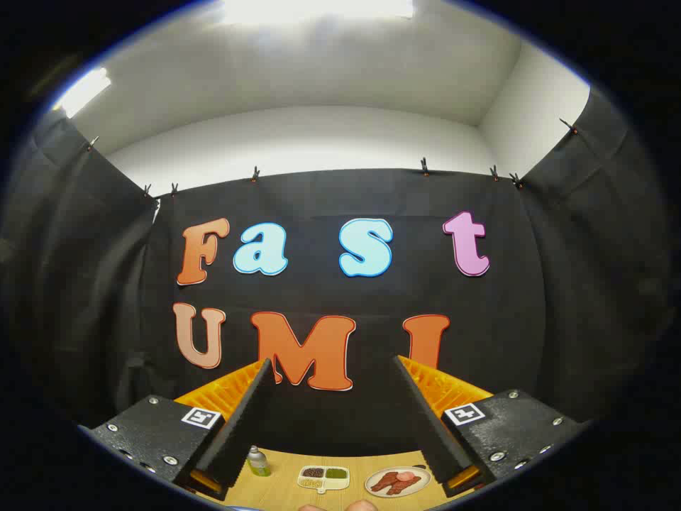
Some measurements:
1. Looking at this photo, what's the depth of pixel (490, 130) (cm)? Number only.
205.4
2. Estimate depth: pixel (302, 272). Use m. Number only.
0.803
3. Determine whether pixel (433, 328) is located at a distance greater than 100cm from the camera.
no
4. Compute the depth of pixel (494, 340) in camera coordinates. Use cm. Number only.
65.2
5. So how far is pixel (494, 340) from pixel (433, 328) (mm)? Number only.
260
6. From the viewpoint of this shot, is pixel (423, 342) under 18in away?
no
